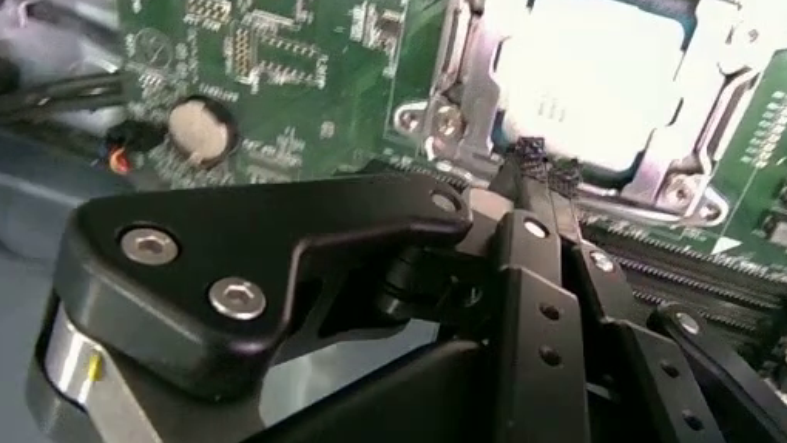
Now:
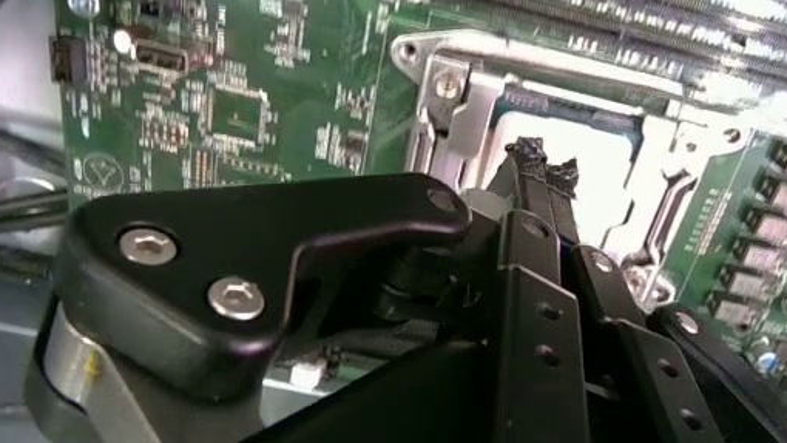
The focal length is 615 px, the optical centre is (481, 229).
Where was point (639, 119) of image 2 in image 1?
[694, 1]
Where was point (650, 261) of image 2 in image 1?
[699, 170]
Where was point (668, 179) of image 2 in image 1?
[726, 75]
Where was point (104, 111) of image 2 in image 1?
out of view
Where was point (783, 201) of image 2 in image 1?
out of view
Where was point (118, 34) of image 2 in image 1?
out of view
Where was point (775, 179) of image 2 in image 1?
out of view
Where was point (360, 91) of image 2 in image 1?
out of view
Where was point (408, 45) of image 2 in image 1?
out of view
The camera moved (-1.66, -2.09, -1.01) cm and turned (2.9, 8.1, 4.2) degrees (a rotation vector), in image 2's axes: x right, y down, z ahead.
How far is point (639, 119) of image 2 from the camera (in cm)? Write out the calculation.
Same point in image 1: (694, 1)
Lens distortion: small
With the camera's turn undone = (694, 1) rotated by (-2.9, -8.1, -4.2) degrees = (583, 32)
Parallax in y = 32 − 119 = -87 px
Pixels from centre = 32 − 229 = -197 px
Depth = (focal length × move down − pixels from centre × move ahead) / parallax = (615 × (-2.09) − (-197) × (-1.01)) / (-87) = (-1285.35 − 198.97) / (-87) = -1484.32 / (-87) = 17.1 cm
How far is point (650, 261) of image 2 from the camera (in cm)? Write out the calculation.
Same point in image 1: (699, 170)
Lens distortion: small
With the camera's turn undone = (699, 170) rotated by (-2.9, -8.1, -4.2) degrees = (601, 191)
Parallax in y = 191 − 261 = -70 px
Pixels from centre = 191 − 229 = -38 px
Depth = (focal length × move down − pixels from centre × move ahead) / parallax = (615 × (-2.09) − (-38) × (-1.01)) / (-70) = (-1285.35 − 38.38) / (-70) = -1323.73 / (-70) = 18.9 cm
